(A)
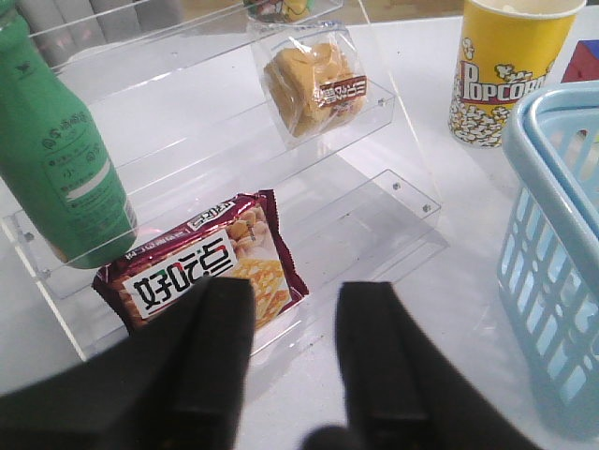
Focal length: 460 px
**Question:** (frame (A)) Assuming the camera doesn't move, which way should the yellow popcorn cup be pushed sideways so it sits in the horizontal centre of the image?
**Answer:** left

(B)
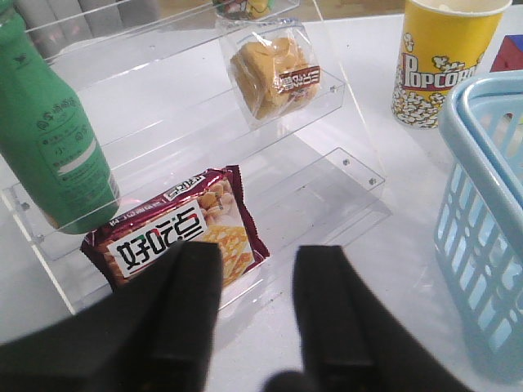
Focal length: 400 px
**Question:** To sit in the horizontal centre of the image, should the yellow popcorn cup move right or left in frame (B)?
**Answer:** left

